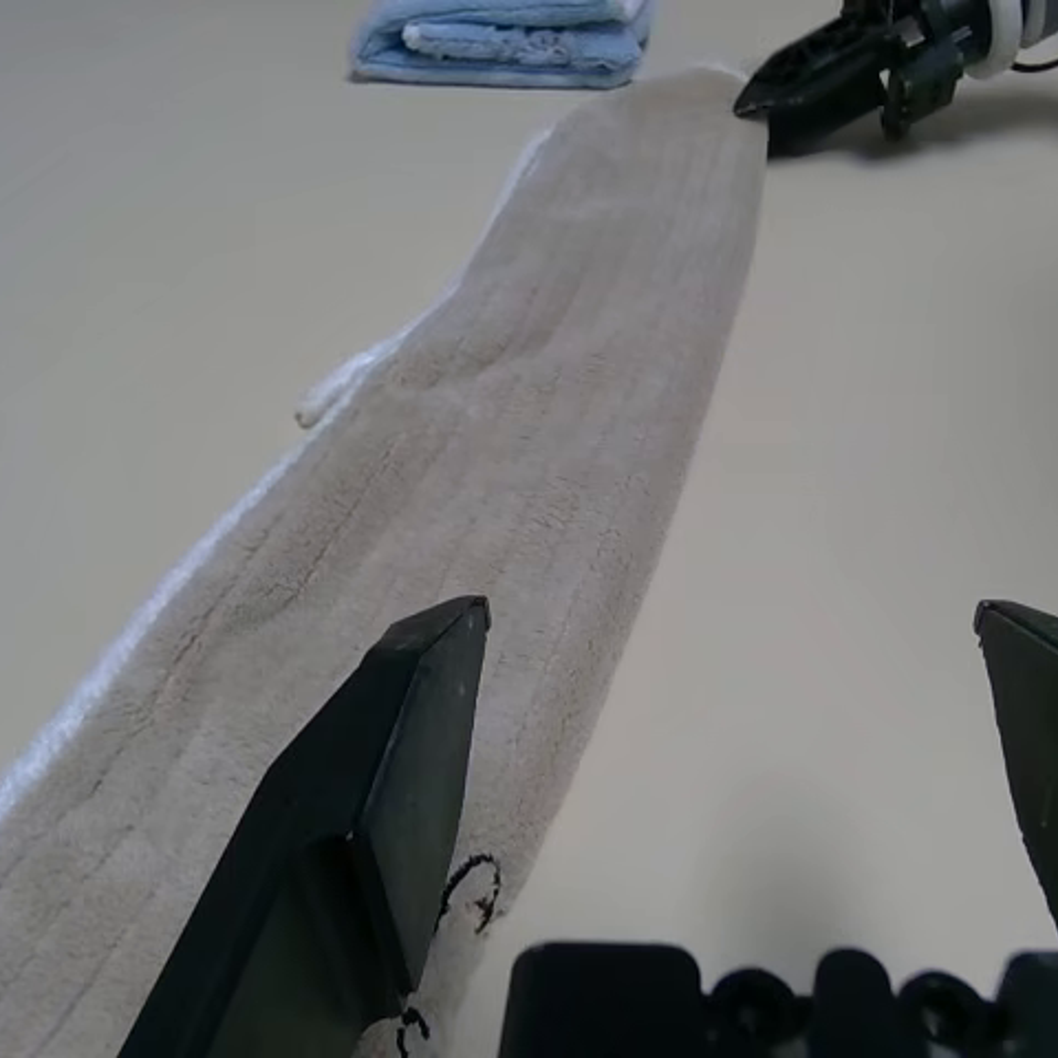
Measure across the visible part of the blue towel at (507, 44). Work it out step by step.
Physical size ≈ 16.5 cm
Opposite edges: (353, 44), (642, 44)
Size in pixels = 642 - 353 = 289 px
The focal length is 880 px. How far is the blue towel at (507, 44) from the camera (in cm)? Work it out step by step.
Distance = focal length * physical size / size in pixels = 880 * 16.5 / 289 = 50.2 cm
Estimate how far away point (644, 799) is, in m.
0.216
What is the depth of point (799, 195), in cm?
43.9
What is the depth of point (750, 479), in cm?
29.5
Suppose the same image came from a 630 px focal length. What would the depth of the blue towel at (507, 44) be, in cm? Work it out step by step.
Distance = focal length * physical size / size in pixels = 630 * 16.5 / 289 = 36.0 cm
